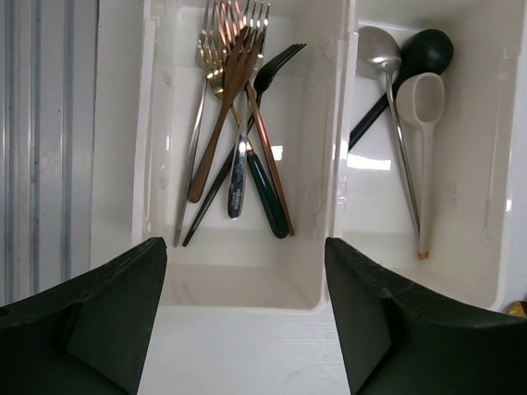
I need to center on the slotted rail at x=33, y=136. Shift left or right?
=> Left.
